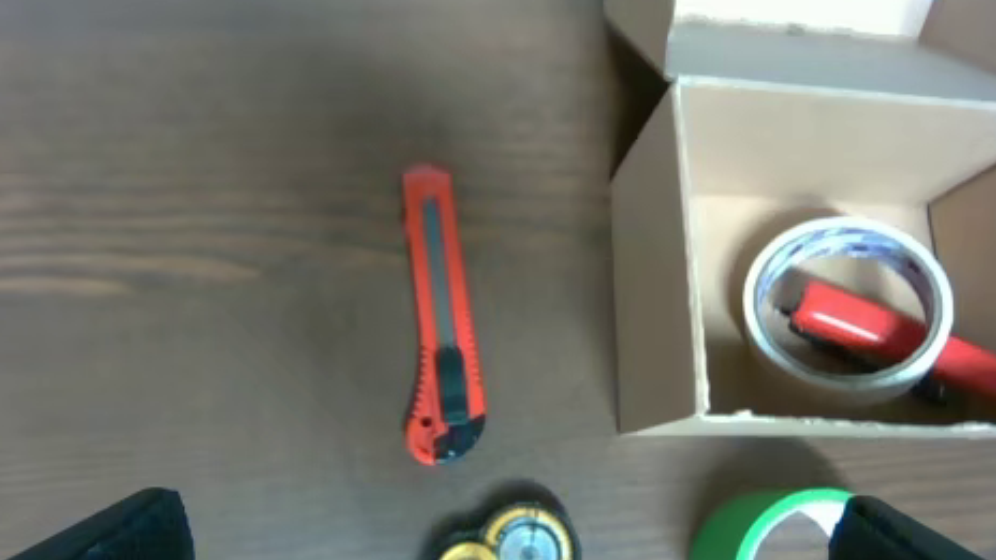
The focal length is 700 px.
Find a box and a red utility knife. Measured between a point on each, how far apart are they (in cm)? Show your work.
Box: at (883, 84), depth ≈ 31.6 cm
Red utility knife: at (445, 423), depth ≈ 33.0 cm
Gap in the image plane ≈ 25.5 cm
Depth gap = 33.0 - 31.6 = 1.4 cm
Total distance = √(gap in the image plane² + depth gap²) = √(25.5² + 1.4²) = 25.5 cm
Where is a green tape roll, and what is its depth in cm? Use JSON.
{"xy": [730, 535], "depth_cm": 31.3}
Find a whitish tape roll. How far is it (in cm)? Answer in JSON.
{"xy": [840, 234], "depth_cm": 36.2}
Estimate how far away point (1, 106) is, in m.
0.37
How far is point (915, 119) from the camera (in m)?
0.32
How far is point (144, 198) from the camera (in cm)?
36.8
